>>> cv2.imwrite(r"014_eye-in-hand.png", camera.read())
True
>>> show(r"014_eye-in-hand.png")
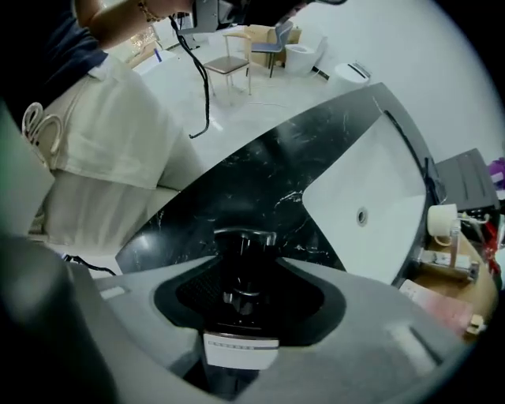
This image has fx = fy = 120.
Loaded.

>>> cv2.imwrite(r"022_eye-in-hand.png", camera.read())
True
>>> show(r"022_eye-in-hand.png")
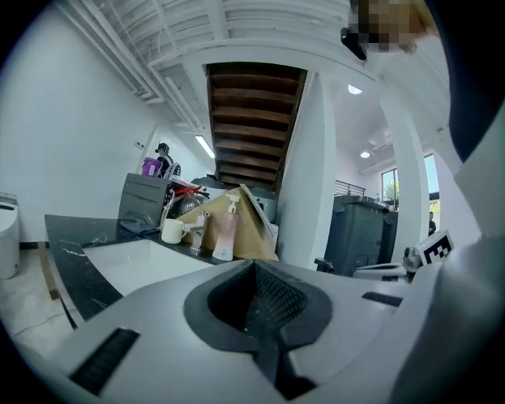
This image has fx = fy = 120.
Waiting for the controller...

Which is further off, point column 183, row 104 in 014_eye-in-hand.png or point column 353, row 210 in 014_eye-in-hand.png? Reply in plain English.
Point column 183, row 104 in 014_eye-in-hand.png, by depth.
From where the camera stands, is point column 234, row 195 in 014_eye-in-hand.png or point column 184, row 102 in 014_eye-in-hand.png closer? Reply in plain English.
Looks like point column 234, row 195 in 014_eye-in-hand.png.
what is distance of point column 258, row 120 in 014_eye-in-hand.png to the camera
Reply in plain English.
Roughly 110.1 centimeters from the viewpoint.
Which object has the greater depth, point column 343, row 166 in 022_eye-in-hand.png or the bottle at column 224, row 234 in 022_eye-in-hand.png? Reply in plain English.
Point column 343, row 166 in 022_eye-in-hand.png is more distant.
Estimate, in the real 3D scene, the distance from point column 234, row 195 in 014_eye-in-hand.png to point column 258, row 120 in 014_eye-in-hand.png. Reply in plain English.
Somewhere around 127.2 centimeters.
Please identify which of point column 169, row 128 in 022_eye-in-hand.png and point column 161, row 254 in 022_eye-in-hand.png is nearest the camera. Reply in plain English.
The nearer one is point column 161, row 254 in 022_eye-in-hand.png.
